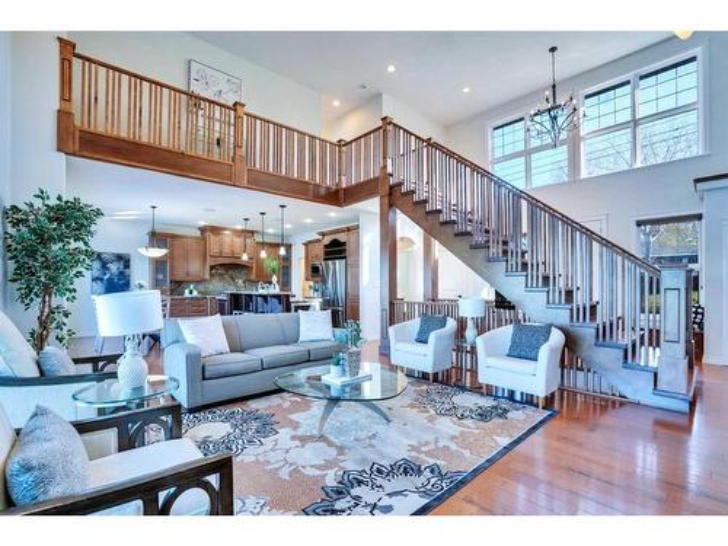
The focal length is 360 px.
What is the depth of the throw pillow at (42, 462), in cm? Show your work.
Edges: (38, 405), (38, 502)
True span ≈ 30.1 cm
Span in the image = 502 - 405 = 97 px
Depth = focal length × true span / span in the image = 360 × 30.1 / 97 = 111.7 cm
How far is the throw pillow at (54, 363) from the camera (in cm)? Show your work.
Edges: (38, 363), (74, 363)
True span ≈ 24.3 cm
Span in the image = 74 - 38 = 36 px
Depth = focal length × true span / span in the image = 360 × 24.3 / 36 = 243.0 cm
